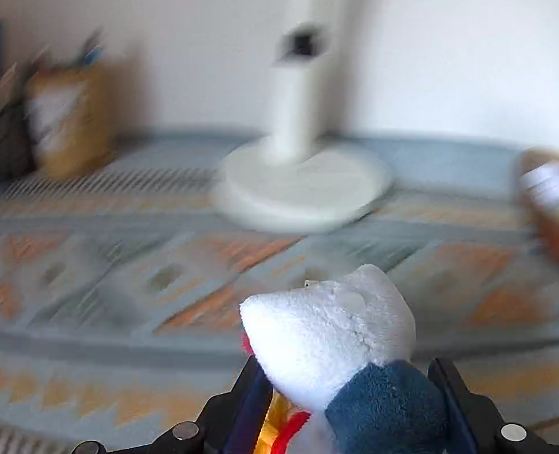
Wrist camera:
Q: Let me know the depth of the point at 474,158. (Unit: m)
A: About 0.401 meters.
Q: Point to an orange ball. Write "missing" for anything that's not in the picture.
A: missing
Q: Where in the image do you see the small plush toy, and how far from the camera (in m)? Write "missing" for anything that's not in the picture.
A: 351,366, 0.092 meters
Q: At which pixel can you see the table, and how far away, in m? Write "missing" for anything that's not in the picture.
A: 65,291, 0.218 meters
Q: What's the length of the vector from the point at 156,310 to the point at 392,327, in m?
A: About 0.158 meters.
